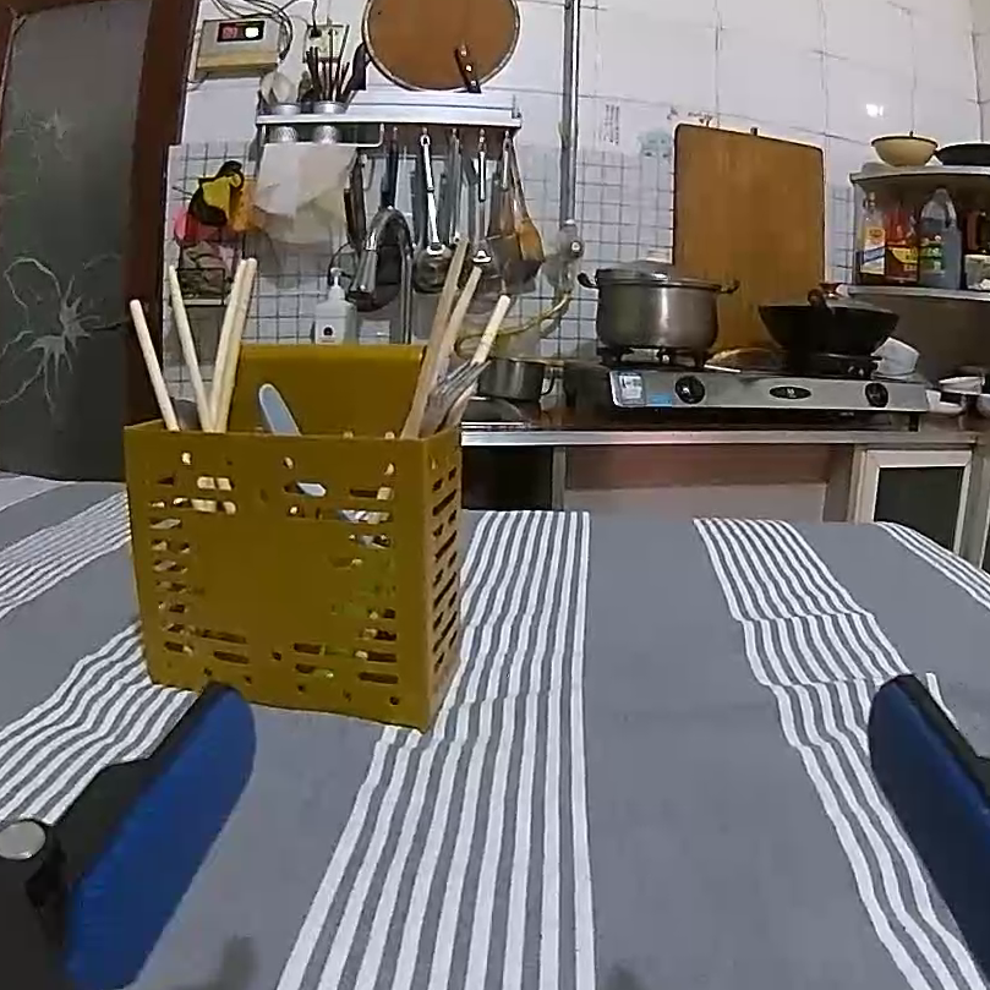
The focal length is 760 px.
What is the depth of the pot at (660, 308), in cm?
147.5
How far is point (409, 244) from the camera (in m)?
1.50
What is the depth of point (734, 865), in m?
0.23
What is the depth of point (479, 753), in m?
0.30
